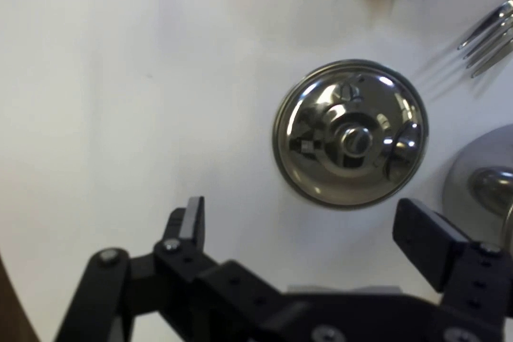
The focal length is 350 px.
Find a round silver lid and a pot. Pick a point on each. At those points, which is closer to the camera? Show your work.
Round silver lid: at (351, 133), depth ≈ 21.4 cm
Pot: at (484, 189), depth ≈ 18.8 cm
Depths: 18.8 < 21.4
Answer: pot
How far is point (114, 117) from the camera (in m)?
0.23
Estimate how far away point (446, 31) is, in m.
0.20
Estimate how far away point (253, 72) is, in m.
0.22
